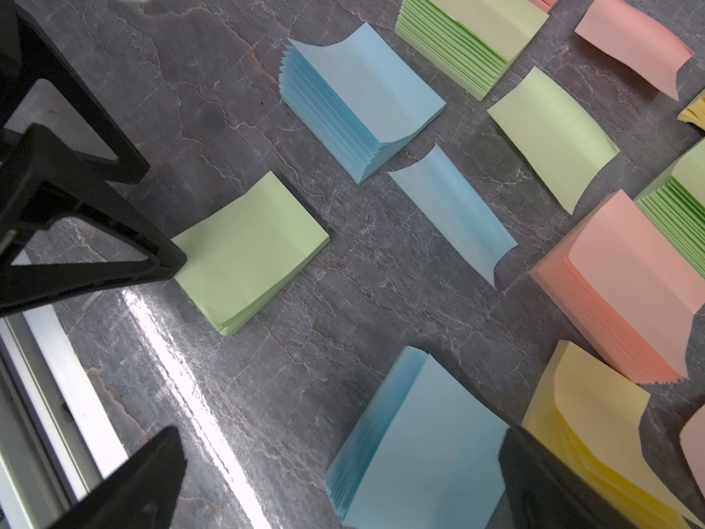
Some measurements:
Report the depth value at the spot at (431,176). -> 21.7 centimetres.
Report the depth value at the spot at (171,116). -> 21.1 centimetres.
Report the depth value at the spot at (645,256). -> 21.1 centimetres.
